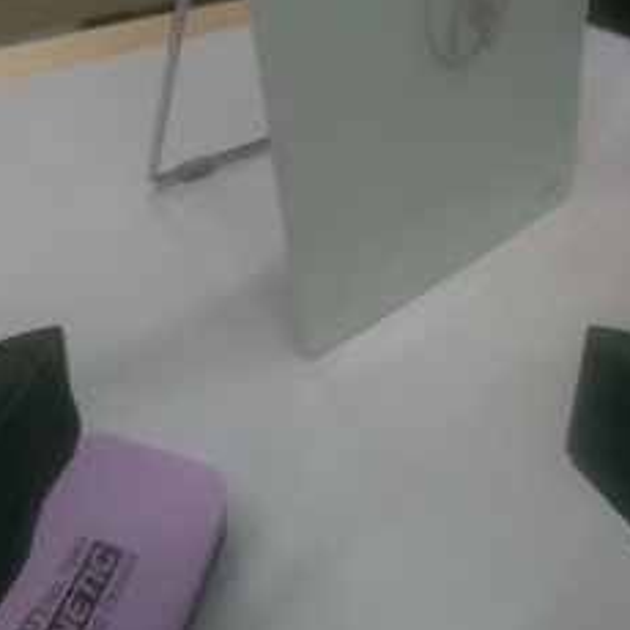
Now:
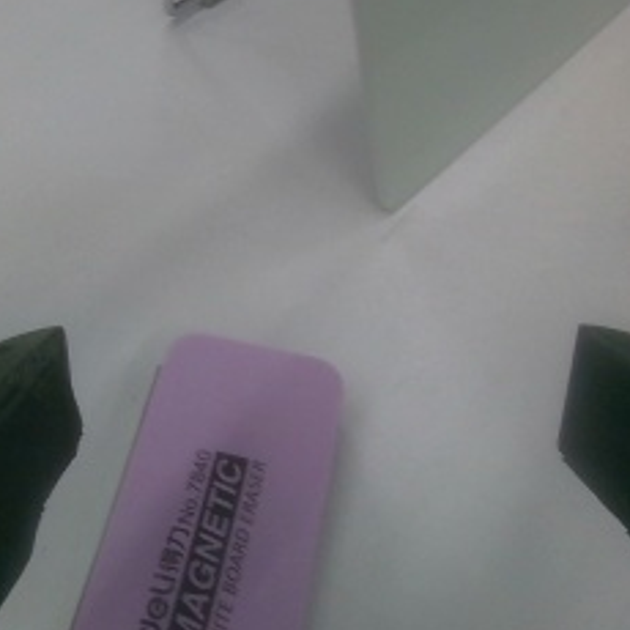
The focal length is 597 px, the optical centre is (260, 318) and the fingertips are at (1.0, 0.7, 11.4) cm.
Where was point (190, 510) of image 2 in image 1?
[55, 593]
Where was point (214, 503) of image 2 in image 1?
[80, 589]
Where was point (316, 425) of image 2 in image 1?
[195, 527]
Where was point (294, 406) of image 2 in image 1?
[178, 506]
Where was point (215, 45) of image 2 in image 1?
[188, 211]
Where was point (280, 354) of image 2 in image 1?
[176, 458]
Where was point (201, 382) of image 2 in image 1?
[97, 473]
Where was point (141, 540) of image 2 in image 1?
[2, 616]
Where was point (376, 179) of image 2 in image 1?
[299, 326]
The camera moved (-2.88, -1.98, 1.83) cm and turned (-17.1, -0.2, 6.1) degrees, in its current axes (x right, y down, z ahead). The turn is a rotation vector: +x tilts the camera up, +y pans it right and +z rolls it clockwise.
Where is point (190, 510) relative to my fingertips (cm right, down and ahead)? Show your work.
Same point in image 1: (55, 593)
Lens distortion: small
Corrected for the turn = (55, 593) rotated by (17.1, 0.2, -6.1) degrees = (94, 416)
Parallax in x = 94 - 190 = -96 px
Pixels from centre = 94 - 260 = -166 px
Depth = (focal length * move right - pixels from centre * move ahead) / parallax = (597 * (-2.88) - (-166) * 1.83) / (-96) = (-1719.36 - (-303.78)) / (-96) = -1415.58 / (-96) = 14.7 cm
Right of the camera = (x - centre x) * depth / focal length = (190 - 260) * 14.7 / 597 = -1.7 cm
Down from the camera = (y - centre y) * depth / focal length = (510 - 318) * 14.7 / 597 = 4.7 cm
From the fingertips = (right, down, depth) - fingertips = (-1.7, 4.7, 14.7) - (1.0, 0.7, 11.4) = (-2.7, 4.0, 3.3) cm
Would closing now pinch that exact spot? no
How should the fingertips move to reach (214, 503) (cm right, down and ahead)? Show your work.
Same point in image 1: (80, 589)
Lens distortion: small
Corrected for the turn = (80, 589) rotated by (17.1, 0.2, -6.1) degrees = (116, 410)
Parallax in x = 116 - 214 = -98 px
Pixels from centre = 116 - 260 = -144 px
Depth = (focal length * move right - pixels from centre * move ahead) / parallax = (597 * (-2.88) - (-144) * 1.83) / (-98) = (-1719.36 - (-263.52)) / (-98) = -1455.84 / (-98) = 14.9 cm
Right of the camera = (x - centre x) * depth / focal length = (214 - 260) * 14.9 / 597 = -1.1 cm
Down from the camera = (y - centre y) * depth / focal length = (503 - 318) * 14.9 / 597 = 4.6 cm
From the fingertips = (right, down, depth) - fingertips = (-1.1, 4.6, 14.9) - (1.0, 0.7, 11.4) = (-2.1, 3.9, 3.5) cm
Would closing now pinch that exact spot? no
